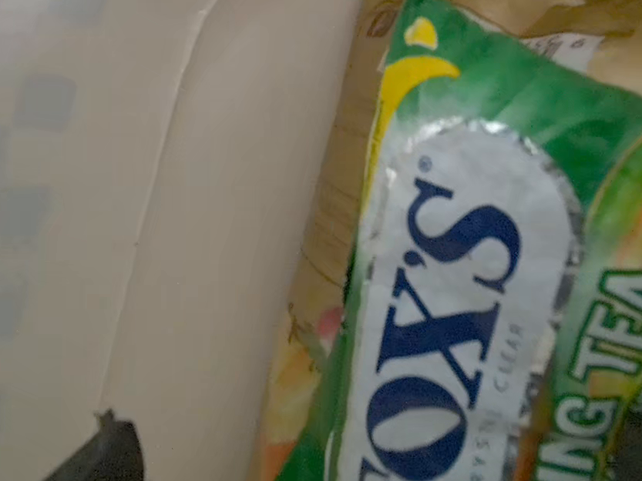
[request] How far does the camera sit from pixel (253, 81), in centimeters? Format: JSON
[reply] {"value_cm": 14.9}
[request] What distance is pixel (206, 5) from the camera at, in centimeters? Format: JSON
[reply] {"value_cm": 12.9}
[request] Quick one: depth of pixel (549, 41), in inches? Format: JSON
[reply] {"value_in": 4.6}
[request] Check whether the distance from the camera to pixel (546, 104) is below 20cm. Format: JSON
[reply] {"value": true}
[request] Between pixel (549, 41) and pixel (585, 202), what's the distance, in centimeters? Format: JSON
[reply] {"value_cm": 6.0}
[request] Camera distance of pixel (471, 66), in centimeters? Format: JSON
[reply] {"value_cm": 8.1}
